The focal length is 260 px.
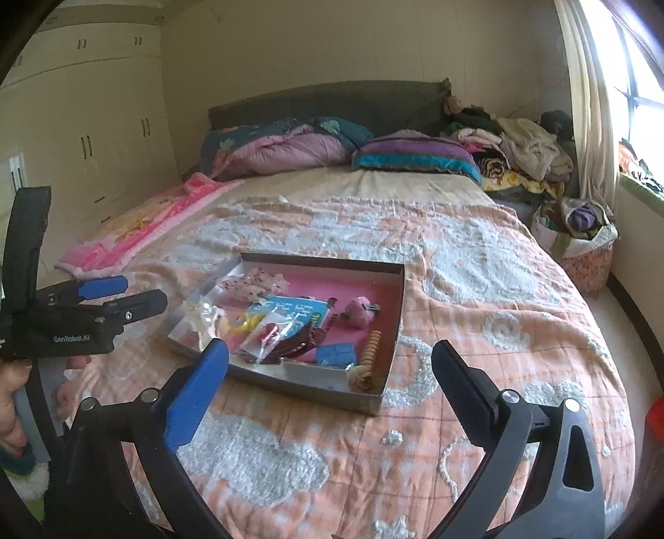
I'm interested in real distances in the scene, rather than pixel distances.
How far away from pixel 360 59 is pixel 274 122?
111.4 cm

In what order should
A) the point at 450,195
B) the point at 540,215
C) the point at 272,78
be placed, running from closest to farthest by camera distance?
the point at 450,195 → the point at 540,215 → the point at 272,78

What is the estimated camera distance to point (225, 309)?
0.374 metres

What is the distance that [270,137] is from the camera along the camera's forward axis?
1.244 meters

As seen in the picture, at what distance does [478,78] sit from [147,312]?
8.124 ft

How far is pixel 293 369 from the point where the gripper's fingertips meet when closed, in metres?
0.125

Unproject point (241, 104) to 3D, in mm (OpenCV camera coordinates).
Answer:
(-818, -1549, 1878)

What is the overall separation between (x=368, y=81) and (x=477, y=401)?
2304 millimetres

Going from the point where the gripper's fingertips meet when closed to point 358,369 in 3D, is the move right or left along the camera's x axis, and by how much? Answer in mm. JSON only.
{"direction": "right", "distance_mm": 26}

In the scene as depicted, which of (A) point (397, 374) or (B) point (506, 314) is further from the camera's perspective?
(B) point (506, 314)

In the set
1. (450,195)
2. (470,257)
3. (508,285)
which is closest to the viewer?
(508,285)

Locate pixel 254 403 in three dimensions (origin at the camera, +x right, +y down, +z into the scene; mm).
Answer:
(-82, 143, 243)

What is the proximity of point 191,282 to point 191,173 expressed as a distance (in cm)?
136.2

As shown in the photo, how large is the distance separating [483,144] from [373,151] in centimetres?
75.8

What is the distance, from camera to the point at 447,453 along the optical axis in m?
0.172

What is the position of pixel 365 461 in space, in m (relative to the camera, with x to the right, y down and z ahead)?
(0.032, 0.172, 0.183)

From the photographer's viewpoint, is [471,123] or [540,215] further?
[471,123]

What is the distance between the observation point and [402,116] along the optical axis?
64.73 inches

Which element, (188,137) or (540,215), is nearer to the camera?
(540,215)

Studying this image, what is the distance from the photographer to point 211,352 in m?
0.099

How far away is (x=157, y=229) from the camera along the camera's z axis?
748 mm

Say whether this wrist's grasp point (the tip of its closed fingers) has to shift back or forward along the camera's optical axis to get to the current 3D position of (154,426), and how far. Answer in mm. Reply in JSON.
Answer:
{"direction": "back", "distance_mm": 77}

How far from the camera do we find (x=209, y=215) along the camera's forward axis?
0.791 metres

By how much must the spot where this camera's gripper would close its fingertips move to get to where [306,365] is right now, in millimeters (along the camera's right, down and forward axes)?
(-24, 53, 103)

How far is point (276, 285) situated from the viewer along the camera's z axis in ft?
1.270

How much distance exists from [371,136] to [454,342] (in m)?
1.395

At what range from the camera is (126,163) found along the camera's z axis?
174.3cm
